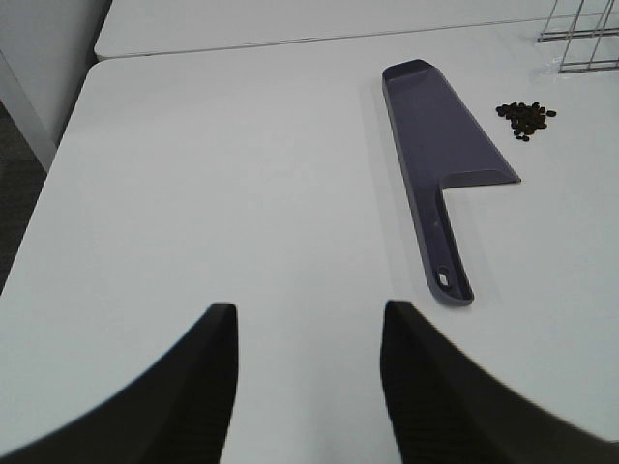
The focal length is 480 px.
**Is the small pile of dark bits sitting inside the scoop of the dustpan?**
No, the dark bits are on the table surface beside the dustpan.

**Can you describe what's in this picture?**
A dark dustpan lies on a white table next to a small pile of dark pellets, with part of a wire rack at the top right and two black gripper fingers at the bottom.

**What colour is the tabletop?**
White

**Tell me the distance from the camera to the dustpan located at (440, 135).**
55 cm

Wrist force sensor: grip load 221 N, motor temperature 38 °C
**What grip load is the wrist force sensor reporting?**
221 N

